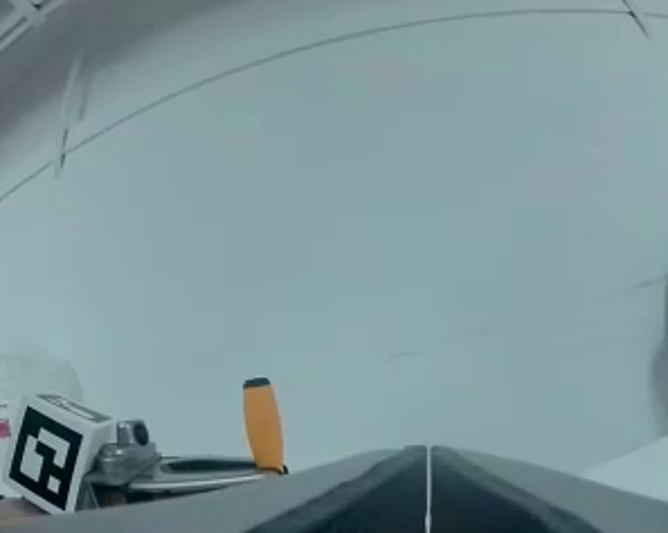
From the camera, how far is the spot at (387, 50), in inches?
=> 41.8 in
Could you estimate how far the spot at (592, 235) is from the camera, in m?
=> 0.750 m
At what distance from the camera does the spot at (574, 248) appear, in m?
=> 0.758 m
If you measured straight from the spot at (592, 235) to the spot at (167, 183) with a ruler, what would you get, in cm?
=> 135.2 cm
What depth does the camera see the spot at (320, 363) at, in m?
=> 0.882 m
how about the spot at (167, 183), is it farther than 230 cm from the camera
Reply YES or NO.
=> NO
